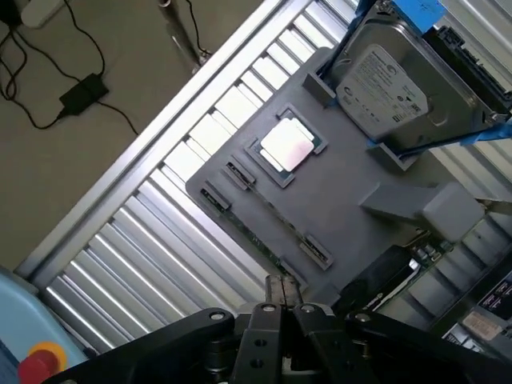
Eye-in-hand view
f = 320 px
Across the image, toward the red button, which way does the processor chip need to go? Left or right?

left

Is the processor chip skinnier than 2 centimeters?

Nope.

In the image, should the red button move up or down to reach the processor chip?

up

